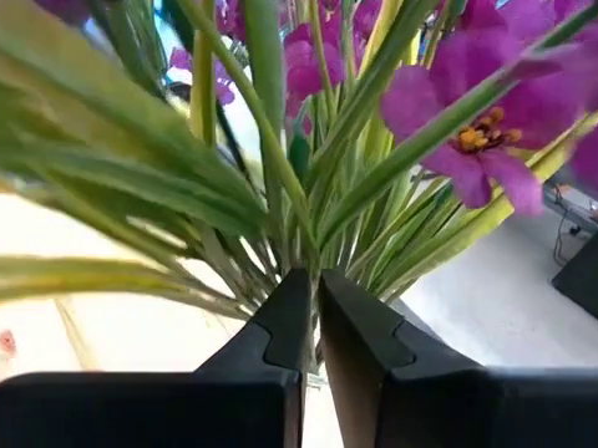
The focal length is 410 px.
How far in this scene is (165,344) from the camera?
1.039 feet

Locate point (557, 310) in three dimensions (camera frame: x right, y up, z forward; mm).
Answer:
(1366, -458, 2178)

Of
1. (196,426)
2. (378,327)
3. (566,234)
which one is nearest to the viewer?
(196,426)

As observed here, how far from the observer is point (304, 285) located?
92mm

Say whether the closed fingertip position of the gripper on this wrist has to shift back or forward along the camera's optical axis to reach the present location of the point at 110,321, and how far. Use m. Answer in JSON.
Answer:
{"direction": "forward", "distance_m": 0.207}

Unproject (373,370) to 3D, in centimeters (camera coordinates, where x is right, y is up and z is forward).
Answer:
(1.2, -2.4, 6.6)

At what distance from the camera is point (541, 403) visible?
3.5cm

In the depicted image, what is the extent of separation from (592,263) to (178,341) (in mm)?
2487

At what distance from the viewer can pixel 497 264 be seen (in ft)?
7.814

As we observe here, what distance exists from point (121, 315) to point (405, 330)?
1.005 feet

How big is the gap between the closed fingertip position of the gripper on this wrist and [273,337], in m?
0.044

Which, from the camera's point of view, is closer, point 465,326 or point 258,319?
point 258,319

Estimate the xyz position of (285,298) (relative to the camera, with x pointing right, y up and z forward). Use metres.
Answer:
(-0.003, -0.015, 0.084)

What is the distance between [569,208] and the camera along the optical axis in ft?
8.949

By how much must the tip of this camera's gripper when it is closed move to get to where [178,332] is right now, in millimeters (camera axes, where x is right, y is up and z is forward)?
(-105, -72, 219)

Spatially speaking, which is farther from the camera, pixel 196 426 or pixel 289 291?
pixel 289 291

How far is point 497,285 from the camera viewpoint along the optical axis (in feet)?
7.213

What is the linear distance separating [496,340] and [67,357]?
75.15 inches

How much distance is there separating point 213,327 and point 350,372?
0.938 ft

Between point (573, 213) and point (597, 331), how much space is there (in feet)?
2.907

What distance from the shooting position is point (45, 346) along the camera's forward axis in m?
0.284

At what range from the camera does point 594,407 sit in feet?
0.118

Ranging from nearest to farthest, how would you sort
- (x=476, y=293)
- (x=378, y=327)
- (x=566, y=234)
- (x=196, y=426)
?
1. (x=196, y=426)
2. (x=378, y=327)
3. (x=476, y=293)
4. (x=566, y=234)

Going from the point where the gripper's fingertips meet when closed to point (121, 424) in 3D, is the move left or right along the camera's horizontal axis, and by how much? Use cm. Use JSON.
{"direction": "left", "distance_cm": 2.1}

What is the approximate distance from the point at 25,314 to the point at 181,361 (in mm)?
123

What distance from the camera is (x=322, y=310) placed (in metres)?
0.097

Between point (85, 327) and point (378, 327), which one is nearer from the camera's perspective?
point (378, 327)
